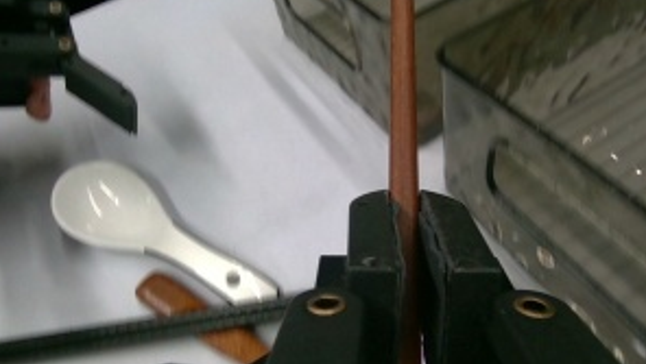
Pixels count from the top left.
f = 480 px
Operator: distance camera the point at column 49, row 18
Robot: 24.0 centimetres
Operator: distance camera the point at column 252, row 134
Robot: 27.8 centimetres
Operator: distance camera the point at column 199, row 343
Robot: 20.2 centimetres
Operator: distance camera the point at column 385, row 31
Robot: 19.1 centimetres
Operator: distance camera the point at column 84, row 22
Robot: 41.0 centimetres
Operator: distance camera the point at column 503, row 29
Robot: 18.0 centimetres
